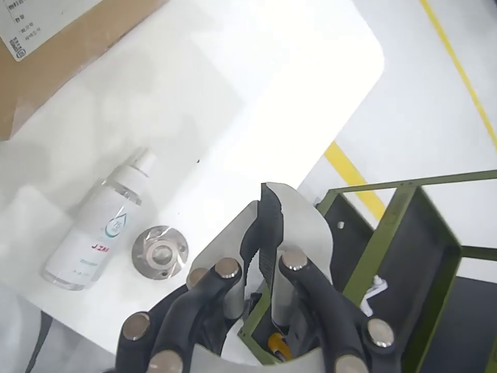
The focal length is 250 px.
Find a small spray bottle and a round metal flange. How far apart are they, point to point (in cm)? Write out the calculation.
Small spray bottle: pixel (97, 229), depth: about 21.2 cm
Round metal flange: pixel (160, 253), depth: about 25.3 cm
Offset in the image plane: about 4.8 cm
Depth offset = 25.3 - 21.2 = 4.1 cm
Straight-line distance = sqrt(offset in the image plane^2 + depth offset^2) = sqrt(4.8^2 + 4.1^2) = 6.3 cm
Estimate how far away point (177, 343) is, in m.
0.063
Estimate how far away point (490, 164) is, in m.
2.053
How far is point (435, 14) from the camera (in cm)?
168.6
